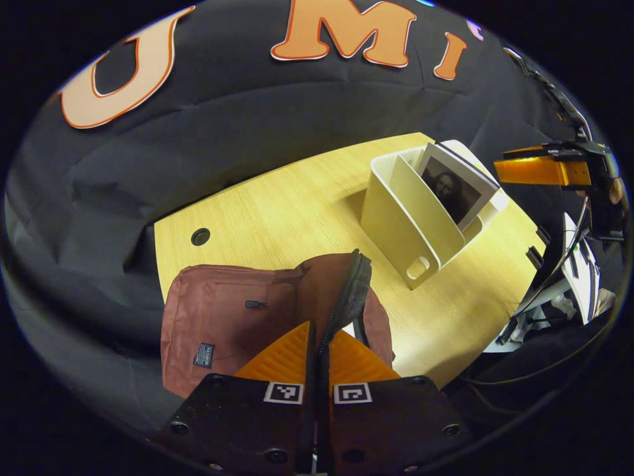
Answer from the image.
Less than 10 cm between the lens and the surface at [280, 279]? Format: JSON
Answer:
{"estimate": false}
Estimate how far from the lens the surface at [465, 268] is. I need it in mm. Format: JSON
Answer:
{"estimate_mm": 436}
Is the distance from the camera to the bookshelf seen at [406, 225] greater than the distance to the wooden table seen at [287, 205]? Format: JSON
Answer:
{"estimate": false}
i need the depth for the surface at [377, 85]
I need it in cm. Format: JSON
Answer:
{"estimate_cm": 41}
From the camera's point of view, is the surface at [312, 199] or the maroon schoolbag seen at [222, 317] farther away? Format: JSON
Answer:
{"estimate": "surface at [312, 199]"}
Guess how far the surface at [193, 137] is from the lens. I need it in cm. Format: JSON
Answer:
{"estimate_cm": 34}
